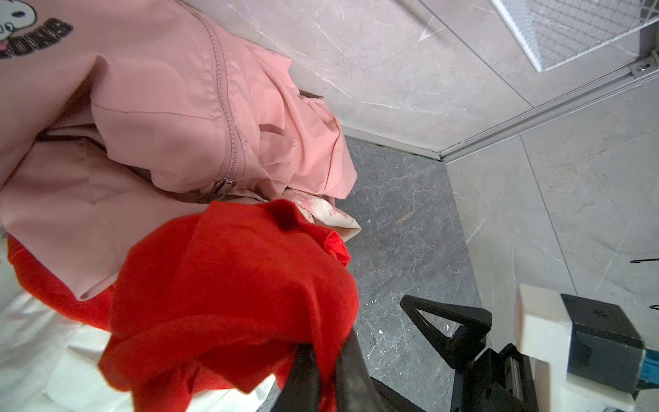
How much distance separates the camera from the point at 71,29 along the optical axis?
0.139 meters

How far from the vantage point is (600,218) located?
1.601ft

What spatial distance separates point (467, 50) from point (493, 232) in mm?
490

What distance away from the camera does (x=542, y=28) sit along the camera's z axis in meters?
0.228

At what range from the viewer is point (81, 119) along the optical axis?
0.153 metres

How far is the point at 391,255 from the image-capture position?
45.3 centimetres

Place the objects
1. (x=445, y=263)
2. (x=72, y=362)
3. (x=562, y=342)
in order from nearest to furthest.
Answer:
(x=562, y=342)
(x=72, y=362)
(x=445, y=263)

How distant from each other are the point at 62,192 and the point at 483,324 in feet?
1.092

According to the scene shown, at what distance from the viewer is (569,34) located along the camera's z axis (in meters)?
0.212

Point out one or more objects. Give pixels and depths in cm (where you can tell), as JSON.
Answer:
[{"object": "cloth", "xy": [229, 285]}, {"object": "pink garment", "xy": [170, 107], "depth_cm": 13.9}]

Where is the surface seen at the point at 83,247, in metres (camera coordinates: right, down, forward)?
(-0.154, 0.030, 0.144)

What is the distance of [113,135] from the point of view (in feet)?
0.436

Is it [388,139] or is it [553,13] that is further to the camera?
[388,139]

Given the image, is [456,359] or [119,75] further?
[456,359]

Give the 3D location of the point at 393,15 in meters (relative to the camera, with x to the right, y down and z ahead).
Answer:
(0.078, -0.204, 0.279)

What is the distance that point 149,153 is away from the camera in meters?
0.143

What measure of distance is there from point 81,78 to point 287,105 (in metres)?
0.179

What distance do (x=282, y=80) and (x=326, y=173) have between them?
0.412ft
